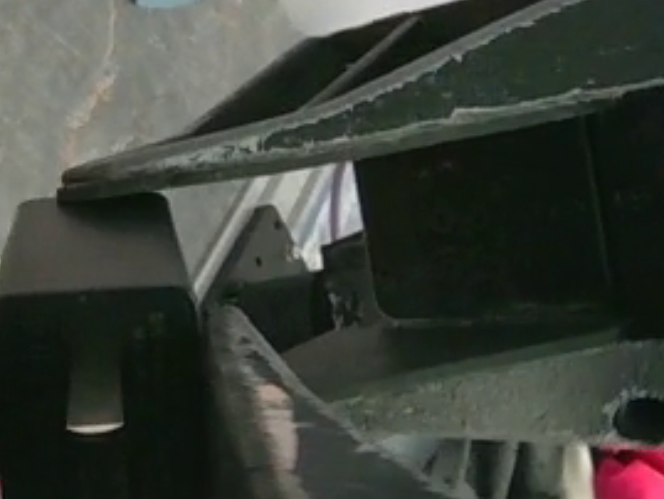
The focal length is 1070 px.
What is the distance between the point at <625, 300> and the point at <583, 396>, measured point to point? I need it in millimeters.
27 mm
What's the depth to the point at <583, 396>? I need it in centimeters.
17.6 cm
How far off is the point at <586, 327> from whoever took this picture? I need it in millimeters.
186 mm
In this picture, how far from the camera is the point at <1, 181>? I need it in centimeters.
47.7 cm
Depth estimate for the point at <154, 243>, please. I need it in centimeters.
14.2 cm
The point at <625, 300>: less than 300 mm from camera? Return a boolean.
True
